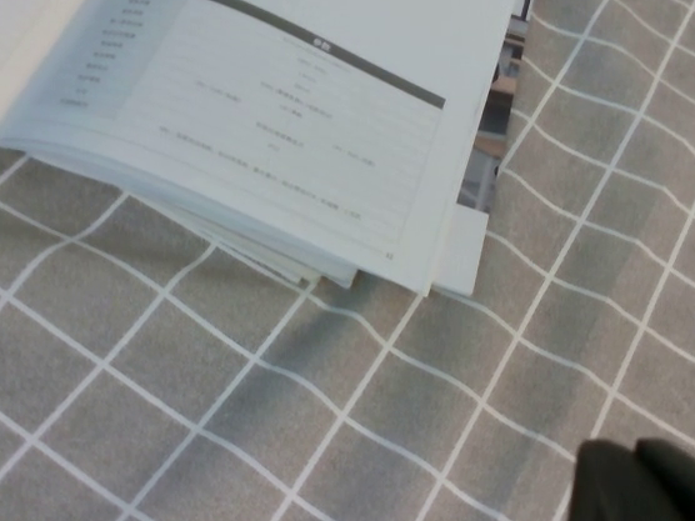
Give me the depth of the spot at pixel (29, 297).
Estimated at 30.6 cm.

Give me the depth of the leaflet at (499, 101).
Estimated at 40.0 cm.

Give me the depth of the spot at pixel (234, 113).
Estimated at 34.7 cm.

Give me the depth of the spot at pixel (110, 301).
Estimated at 31.2 cm.

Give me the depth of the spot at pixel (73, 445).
Estimated at 28.3 cm.

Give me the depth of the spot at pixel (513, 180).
Estimated at 38.2 cm.

